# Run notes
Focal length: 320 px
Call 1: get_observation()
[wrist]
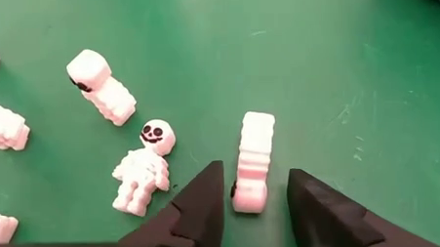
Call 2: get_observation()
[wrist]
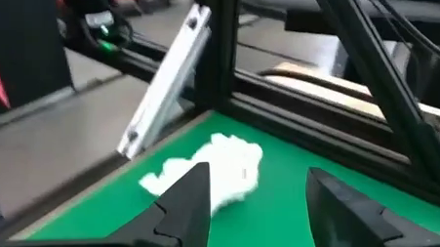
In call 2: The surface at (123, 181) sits 25.3 cm from the camera.
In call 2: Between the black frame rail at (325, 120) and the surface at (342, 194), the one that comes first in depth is the surface at (342, 194).
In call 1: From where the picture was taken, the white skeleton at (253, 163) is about 11.4 cm away.
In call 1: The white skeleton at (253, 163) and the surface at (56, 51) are 11.3 cm apart.
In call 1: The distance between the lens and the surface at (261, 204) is 11.1 cm.
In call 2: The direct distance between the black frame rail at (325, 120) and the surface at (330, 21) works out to 11.6 cm.
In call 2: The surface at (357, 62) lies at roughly 24.1 cm from the camera.
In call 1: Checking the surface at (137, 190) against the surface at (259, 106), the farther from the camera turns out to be the surface at (259, 106).
